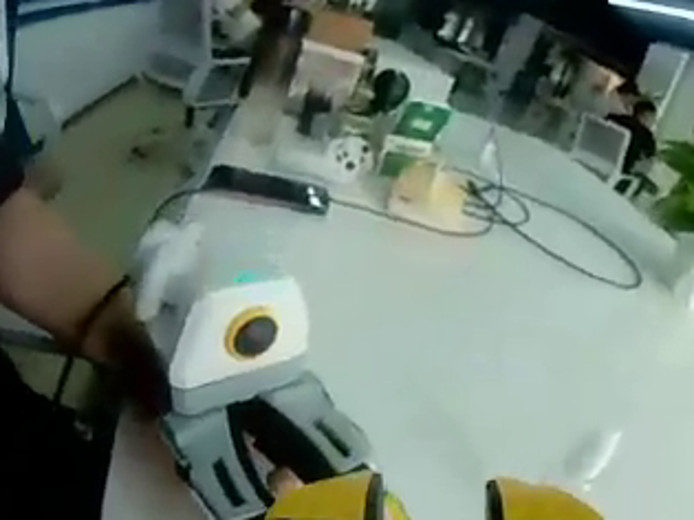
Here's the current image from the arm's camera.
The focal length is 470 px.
From the camera's viewpoint, is the spot at pixel 393,210 closer in than the spot at pixel 419,397? Return a boolean.
false
From the camera's viewpoint, is the spot at pixel 454,402 closer in than the spot at pixel 507,252? Return a boolean.
true
From the camera's viewpoint, is the spot at pixel 137,128 closer in than the spot at pixel 78,155? Return a boolean.
false
Camera-to-spot at pixel 192,106 range (cm)? A rough figure will do. Write numbers in words.
two hundred fifty centimetres
